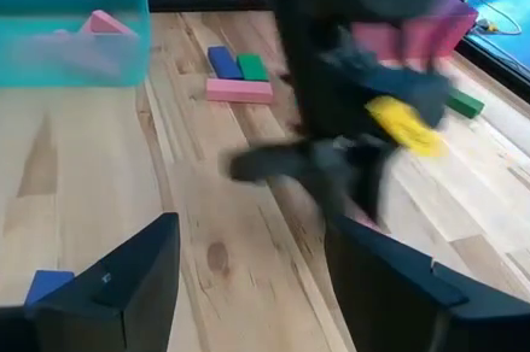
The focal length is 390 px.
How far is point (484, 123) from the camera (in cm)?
47.5
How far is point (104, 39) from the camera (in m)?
0.40
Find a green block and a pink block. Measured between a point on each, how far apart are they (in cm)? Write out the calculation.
Green block: at (250, 64), depth: about 49.0 cm
Pink block: at (234, 91), depth: about 44.2 cm
Gap across the image: about 4.7 cm
Depth gap = 49.0 - 44.2 = 4.8 cm
Total distance = sqrt(gap across the image^2 + depth gap^2) = sqrt(4.7^2 + 4.8^2) = 6.7 cm
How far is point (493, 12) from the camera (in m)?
3.37
